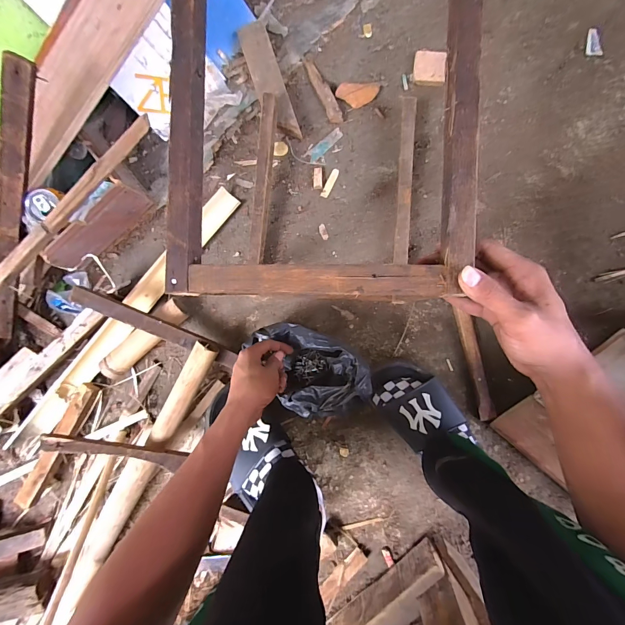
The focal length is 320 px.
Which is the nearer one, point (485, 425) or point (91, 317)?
point (485, 425)

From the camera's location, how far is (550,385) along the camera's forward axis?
281mm

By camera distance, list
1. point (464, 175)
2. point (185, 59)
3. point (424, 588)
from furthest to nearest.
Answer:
point (424, 588) > point (185, 59) > point (464, 175)

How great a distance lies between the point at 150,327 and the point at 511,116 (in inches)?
30.02

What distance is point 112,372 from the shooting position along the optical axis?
0.611 m

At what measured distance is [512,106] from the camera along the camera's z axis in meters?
0.605

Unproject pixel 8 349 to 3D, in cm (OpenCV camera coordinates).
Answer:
(-62.9, 7.7, 67.1)

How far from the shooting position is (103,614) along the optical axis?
10.53 inches

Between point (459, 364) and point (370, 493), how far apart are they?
27.5 centimetres

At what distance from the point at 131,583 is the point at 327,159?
26.05 inches

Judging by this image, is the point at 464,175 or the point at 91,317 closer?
the point at 464,175

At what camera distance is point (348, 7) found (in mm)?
642

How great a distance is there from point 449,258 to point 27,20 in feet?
2.659

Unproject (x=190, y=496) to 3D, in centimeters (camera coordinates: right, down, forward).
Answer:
(-13.0, 19.6, 34.6)

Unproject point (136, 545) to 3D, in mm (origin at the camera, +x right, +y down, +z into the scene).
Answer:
(-164, 218, 303)

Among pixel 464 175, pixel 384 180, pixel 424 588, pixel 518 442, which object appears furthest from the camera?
pixel 384 180

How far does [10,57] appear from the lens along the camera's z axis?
0.428 m

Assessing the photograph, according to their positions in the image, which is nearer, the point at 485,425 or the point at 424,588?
the point at 424,588

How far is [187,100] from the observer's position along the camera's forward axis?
1.057 ft

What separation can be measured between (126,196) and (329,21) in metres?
0.524

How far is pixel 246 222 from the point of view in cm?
64.2

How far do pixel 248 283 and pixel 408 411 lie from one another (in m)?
0.345

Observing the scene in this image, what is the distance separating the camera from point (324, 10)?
0.645 m
